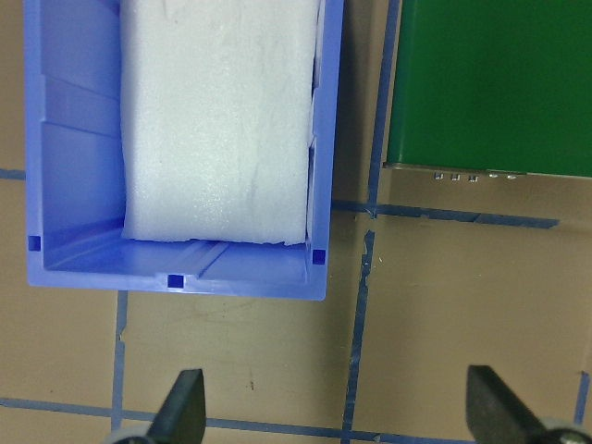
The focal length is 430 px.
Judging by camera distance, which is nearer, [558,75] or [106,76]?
[558,75]

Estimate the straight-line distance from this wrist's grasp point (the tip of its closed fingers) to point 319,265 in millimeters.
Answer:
126

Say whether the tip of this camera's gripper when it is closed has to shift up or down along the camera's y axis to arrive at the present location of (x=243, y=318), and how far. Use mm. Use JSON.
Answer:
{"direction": "down", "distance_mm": 37}

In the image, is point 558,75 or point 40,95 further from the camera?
point 558,75

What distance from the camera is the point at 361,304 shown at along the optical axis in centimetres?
42.7

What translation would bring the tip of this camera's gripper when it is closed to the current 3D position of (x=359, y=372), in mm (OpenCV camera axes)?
(49, 93, 275)

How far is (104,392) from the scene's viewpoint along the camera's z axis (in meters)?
0.44

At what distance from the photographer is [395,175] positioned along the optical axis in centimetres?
41.1

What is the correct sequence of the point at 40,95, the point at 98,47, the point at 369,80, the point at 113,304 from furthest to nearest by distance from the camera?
the point at 113,304, the point at 369,80, the point at 98,47, the point at 40,95

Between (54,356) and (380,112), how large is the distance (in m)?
0.41

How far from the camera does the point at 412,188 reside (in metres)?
0.41

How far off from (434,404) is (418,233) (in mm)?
178

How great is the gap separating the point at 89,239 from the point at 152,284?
0.302 ft

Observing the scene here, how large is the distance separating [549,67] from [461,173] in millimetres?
106

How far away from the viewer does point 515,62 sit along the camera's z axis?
0.33m

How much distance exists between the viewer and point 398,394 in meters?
0.44

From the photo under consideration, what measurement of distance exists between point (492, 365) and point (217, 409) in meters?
0.28

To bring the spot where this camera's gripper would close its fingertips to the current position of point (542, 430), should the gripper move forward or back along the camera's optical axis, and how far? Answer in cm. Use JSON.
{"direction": "back", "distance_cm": 5.2}

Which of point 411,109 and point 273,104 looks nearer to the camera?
point 411,109

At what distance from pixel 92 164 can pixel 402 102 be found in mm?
250

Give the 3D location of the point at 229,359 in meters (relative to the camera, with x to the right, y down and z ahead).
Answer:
(-0.069, 0.137, 0.434)

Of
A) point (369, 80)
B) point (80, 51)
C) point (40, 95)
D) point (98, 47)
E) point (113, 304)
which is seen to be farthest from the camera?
point (113, 304)

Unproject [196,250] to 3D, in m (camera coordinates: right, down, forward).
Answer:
(-0.085, 0.022, 0.358)

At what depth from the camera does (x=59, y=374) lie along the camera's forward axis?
0.44 meters

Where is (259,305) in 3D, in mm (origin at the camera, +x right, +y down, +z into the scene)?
(-39, 82, 427)

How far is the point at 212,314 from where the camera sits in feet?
1.41

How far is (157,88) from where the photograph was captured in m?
0.37
